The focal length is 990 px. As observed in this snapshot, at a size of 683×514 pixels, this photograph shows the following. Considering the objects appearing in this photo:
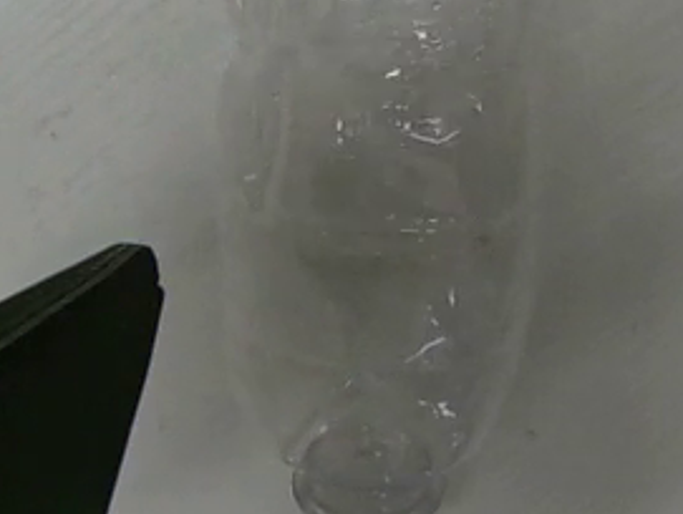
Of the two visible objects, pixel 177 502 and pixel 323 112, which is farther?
pixel 177 502

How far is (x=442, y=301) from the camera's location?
23.7 centimetres

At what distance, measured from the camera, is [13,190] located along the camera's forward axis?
228mm

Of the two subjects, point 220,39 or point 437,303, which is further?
point 437,303

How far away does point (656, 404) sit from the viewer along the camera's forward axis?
0.246 m

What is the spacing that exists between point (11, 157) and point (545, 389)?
13.6cm

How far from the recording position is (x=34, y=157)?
0.740 ft

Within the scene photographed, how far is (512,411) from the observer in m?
0.247

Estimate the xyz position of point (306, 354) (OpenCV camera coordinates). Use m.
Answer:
(-0.008, 0.023, 0.242)

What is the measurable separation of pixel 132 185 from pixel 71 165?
0.045ft

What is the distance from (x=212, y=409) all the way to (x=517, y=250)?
0.082 meters

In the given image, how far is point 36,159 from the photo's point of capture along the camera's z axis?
22.6 cm

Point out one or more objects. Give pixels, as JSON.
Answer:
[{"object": "long clear bottle", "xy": [409, 51]}]

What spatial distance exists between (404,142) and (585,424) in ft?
0.284

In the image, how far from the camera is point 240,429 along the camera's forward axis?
24.9 cm

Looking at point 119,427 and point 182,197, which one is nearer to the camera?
point 119,427

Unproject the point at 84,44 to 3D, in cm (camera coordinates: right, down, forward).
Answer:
(-5.5, -4.6, 21.7)

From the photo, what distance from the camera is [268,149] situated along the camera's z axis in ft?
0.736
